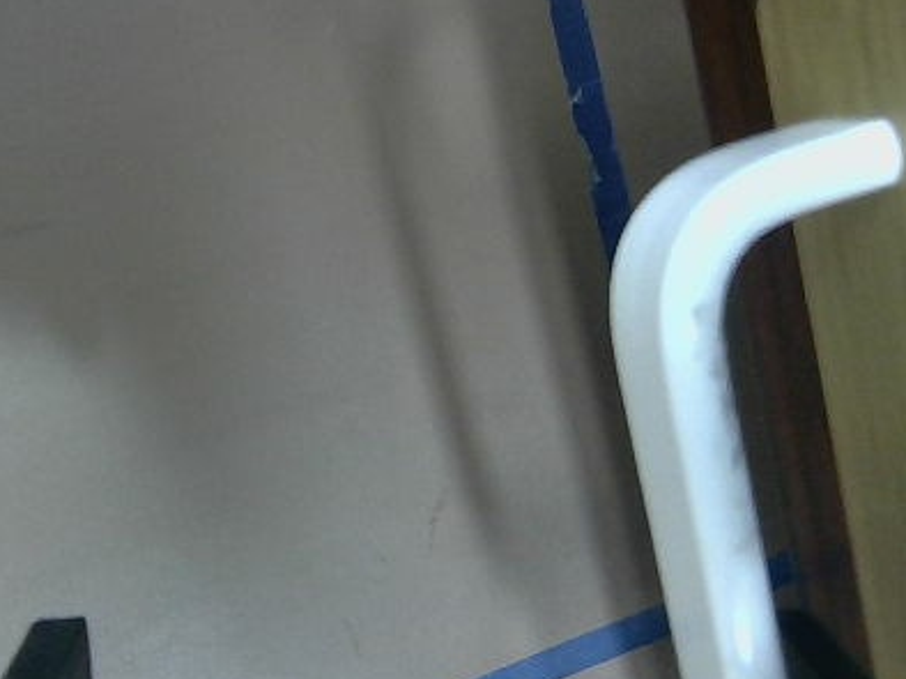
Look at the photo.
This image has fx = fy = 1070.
offset from gripper axis to the handle at pixel (688, 456): Right 4 centimeters / up 3 centimeters.
